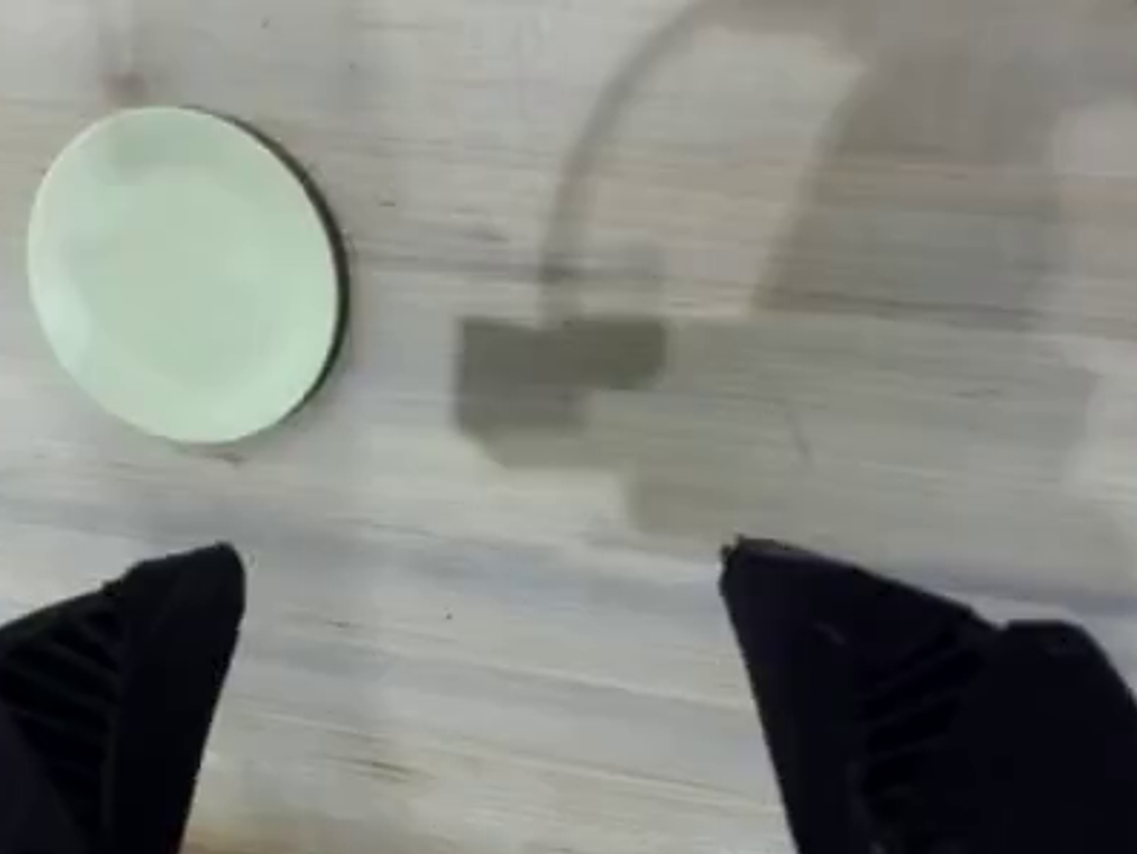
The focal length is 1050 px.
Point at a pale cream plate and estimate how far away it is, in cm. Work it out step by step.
Position in the image: (181, 253)
Edge pixels: (186, 110), (186, 439)
Apparent size = 439 − 110 = 329 px
Actual size ≈ 11.3 cm
Depth = focal length × actual size / apparent size = 1050 × 11.3 / 329 = 36.1 cm
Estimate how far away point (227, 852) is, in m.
0.458
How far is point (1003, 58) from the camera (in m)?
0.294
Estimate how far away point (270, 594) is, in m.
0.406
